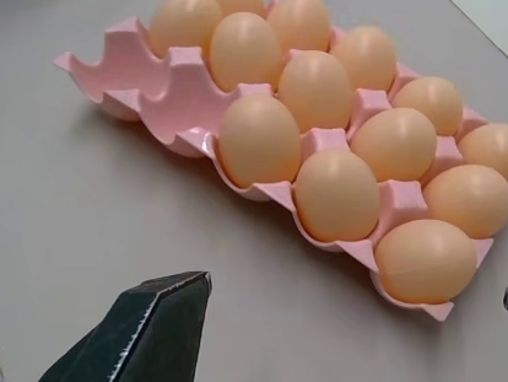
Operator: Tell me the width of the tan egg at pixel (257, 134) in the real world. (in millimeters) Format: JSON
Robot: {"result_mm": 38}
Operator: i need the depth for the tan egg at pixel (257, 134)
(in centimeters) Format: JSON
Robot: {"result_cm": 22.0}
